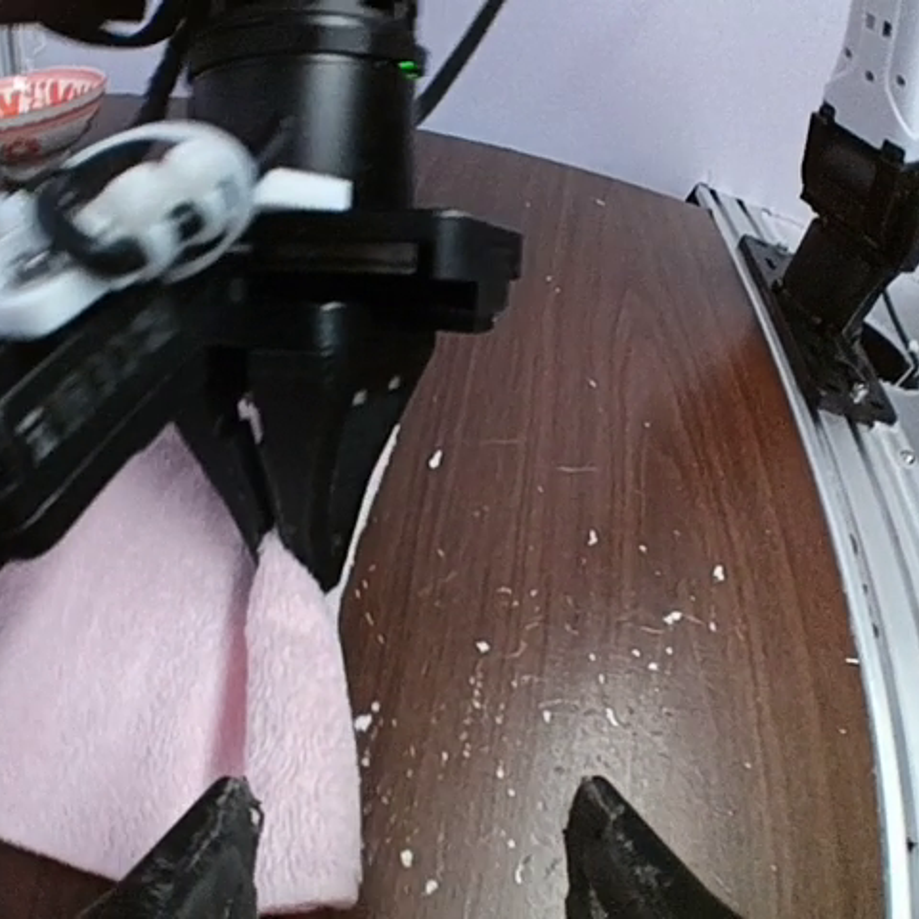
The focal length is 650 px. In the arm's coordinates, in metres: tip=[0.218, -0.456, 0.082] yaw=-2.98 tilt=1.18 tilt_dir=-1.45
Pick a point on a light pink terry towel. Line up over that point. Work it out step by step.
Light pink terry towel: pixel (52, 707)
Going straight down, the gripper lands at: (378, 871)
Gap right in the picture ≈ -0.091 m
Gap up in the picture ≈ 0.030 m
Picture right, in the arm's axes = (cos(yaw), sin(yaw)) = (cos(-2.98), sin(-2.98)) = (-0.987, -0.161)
Picture up, in the arm's axes = (-sin(yaw), cos(yaw)) = (0.161, -0.987)
Move = gap right × picture right + gap up × picture up = -0.091 × (-0.987, -0.161) + 0.030 × (0.161, -0.987) = (0.095, -0.015) m
Target = tip + move = (0.218, -0.456) + (0.095, -0.015) = (0.313, -0.471) m
Distance to move = √(0.095² + (-0.015)²) = 0.096 m
Already lined up (within 0.02 m)? 0.096 ≥ 0.02, so no
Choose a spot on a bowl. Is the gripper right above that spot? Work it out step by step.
Bowl: pixel (35, 113)
Going straight down, the gripper lands at: (378, 871)
Gap right in the picture ≈ -0.228 m
Gap up in the picture ≈ 0.337 m
Picture right, in the arm's axes = (cos(yaw), sin(yaw)) = (cos(-2.98), sin(-2.98)) = (-0.987, -0.161)
Picture up, in the arm's axes = (-sin(yaw), cos(yaw)) = (0.161, -0.987)
Move = gap right × picture right + gap up × picture up = -0.228 × (-0.987, -0.161) + 0.337 × (0.161, -0.987) = (0.279, -0.296) m
Target = tip + move = (0.218, -0.456) + (0.279, -0.296) = (0.497, -0.752) m
Distance to move = √(0.279² + (-0.296)²) = 0.407 m
Lined up (within 0.02 m)? 0.407 ≥ 0.02, so no
